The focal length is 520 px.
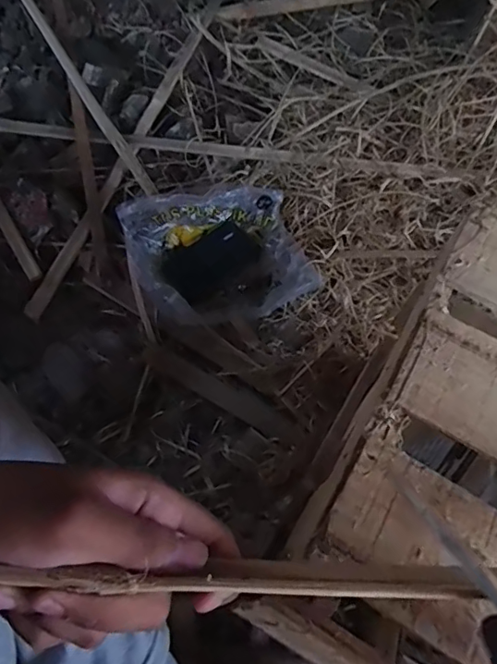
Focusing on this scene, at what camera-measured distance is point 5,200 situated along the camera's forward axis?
85.7cm

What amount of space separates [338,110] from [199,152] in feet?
0.870

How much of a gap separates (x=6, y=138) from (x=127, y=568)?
36.79 inches

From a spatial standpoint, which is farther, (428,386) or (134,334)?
(134,334)

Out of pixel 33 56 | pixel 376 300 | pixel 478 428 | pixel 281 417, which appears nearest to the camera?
pixel 478 428

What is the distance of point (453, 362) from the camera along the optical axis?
37.3 cm

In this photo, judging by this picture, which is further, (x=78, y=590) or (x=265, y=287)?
(x=265, y=287)

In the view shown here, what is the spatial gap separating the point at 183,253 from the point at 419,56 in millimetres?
619

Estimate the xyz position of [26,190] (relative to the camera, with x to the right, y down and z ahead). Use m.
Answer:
(-0.373, -0.238, 0.866)

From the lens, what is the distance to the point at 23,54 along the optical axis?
3.453ft

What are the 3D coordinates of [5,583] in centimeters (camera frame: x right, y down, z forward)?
(-9.9, 10.2, 21.0)

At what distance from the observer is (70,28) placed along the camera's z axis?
1030mm

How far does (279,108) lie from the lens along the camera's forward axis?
924 mm

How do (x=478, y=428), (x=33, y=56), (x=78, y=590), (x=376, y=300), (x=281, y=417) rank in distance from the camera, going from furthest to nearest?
(x=33, y=56), (x=376, y=300), (x=281, y=417), (x=478, y=428), (x=78, y=590)

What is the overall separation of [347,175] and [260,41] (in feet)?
1.392

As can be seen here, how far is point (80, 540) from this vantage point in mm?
215

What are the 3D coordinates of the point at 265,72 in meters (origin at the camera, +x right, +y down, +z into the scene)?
(0.034, -0.516, 1.027)

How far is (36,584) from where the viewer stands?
211 millimetres

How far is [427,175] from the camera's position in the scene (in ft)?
2.895

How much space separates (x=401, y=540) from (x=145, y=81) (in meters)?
0.976

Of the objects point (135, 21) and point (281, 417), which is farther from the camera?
point (135, 21)

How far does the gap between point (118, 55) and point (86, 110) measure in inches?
7.91

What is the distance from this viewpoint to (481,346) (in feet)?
1.252
